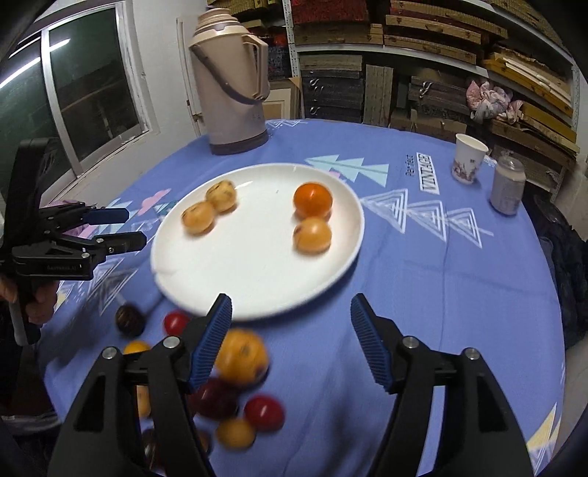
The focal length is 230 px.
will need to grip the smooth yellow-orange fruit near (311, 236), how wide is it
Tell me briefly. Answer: The smooth yellow-orange fruit near (311, 236): about 4.1 cm.
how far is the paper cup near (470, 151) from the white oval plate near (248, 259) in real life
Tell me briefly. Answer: Somewhere around 41.6 cm.
